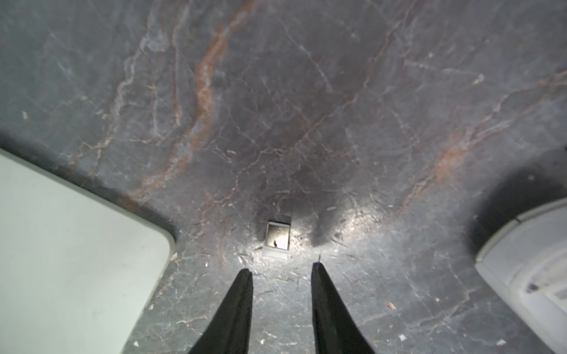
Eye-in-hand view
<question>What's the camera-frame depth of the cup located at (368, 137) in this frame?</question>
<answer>Not found.</answer>
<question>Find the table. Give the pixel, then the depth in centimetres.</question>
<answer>(306, 92), 8.8 cm</answer>
